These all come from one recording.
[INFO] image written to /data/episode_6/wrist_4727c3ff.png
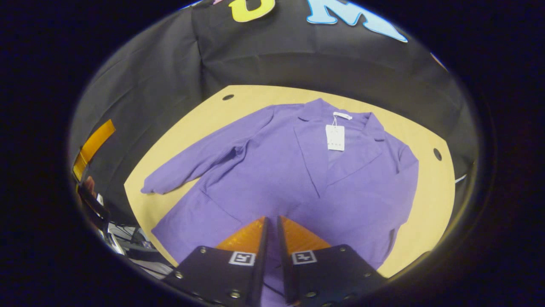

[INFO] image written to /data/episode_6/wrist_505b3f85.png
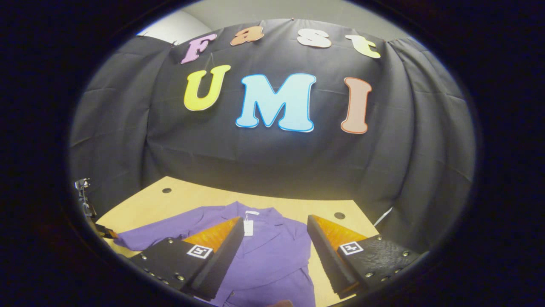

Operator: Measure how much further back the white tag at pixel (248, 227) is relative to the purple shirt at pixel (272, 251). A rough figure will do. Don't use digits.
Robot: Ninety-eight millimetres.
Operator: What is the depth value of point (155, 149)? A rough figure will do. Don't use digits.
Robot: Six hundred eighty-nine millimetres.
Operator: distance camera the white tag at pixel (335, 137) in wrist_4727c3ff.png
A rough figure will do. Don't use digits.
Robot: Two hundred eighty-two millimetres.
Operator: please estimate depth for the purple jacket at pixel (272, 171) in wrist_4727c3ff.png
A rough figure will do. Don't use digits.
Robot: Two hundred forty-eight millimetres.
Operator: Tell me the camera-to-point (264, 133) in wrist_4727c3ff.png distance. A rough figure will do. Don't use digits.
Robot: Three hundred ten millimetres.
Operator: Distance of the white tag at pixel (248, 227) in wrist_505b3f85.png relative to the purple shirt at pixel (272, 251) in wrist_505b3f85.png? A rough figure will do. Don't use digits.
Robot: One hundred thirty-three millimetres.
